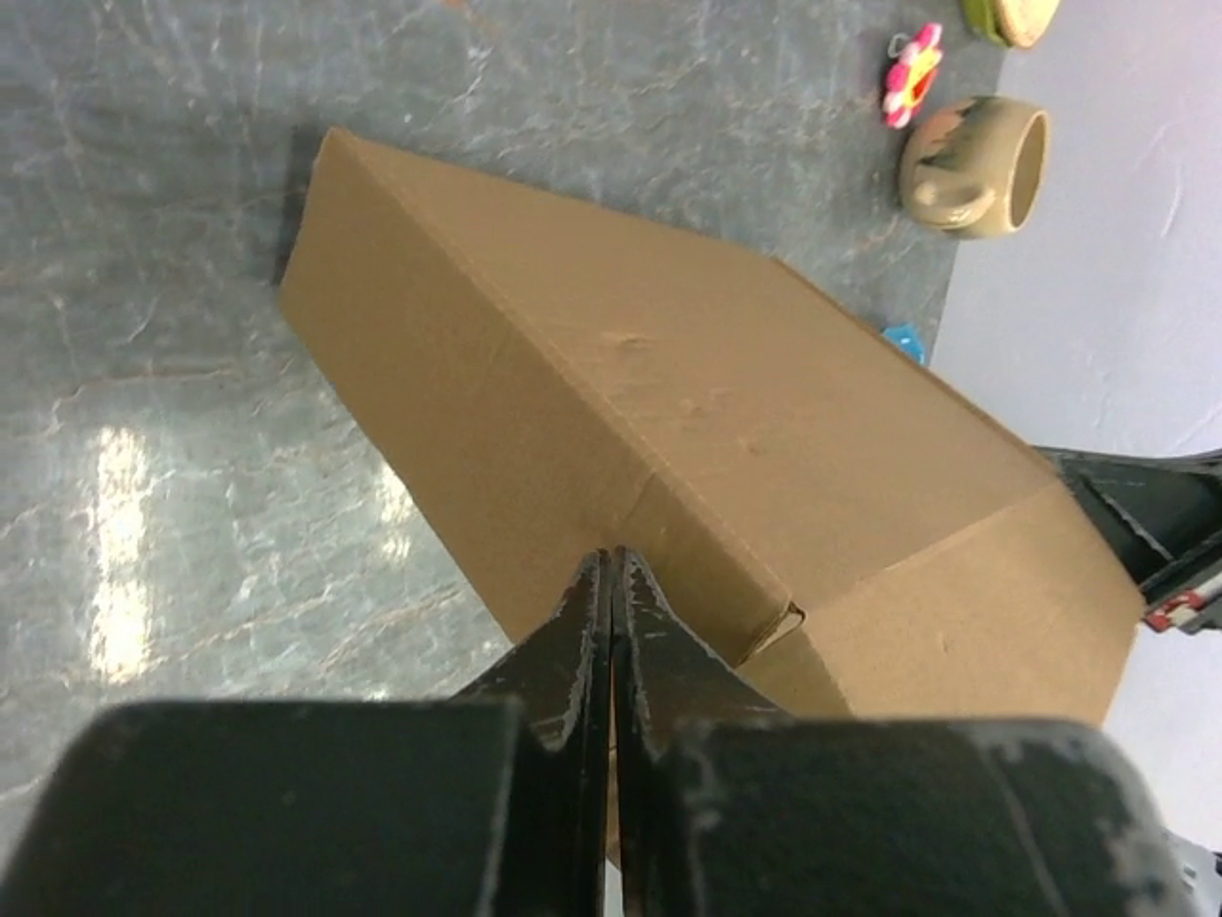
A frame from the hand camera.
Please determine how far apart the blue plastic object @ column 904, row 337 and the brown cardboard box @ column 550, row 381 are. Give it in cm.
53.5
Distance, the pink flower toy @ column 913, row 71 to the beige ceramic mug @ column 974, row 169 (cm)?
8.0
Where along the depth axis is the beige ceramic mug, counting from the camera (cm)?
52.6
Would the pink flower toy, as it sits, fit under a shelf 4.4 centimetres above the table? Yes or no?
Yes
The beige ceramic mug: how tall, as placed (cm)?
8.9
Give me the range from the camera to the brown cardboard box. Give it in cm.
16.3
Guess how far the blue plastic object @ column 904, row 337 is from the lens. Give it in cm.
62.7
